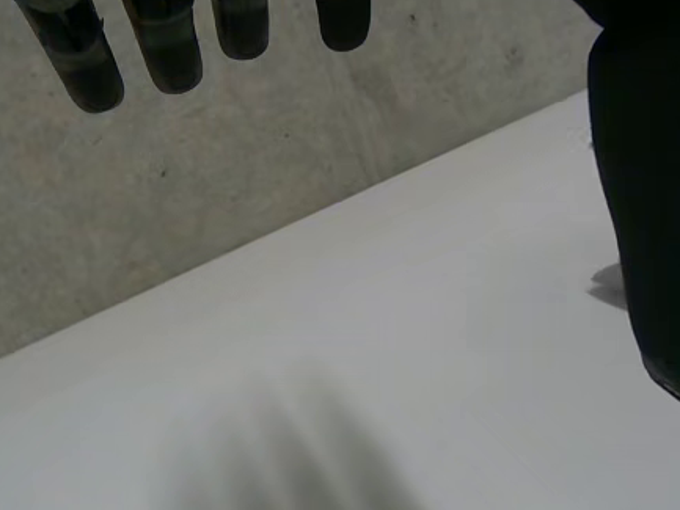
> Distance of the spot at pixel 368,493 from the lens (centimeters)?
24.2
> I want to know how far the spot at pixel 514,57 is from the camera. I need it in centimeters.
72.4
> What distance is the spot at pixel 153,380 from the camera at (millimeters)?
420
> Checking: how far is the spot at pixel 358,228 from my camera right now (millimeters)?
570
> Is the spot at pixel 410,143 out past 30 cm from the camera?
yes
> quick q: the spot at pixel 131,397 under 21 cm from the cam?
no
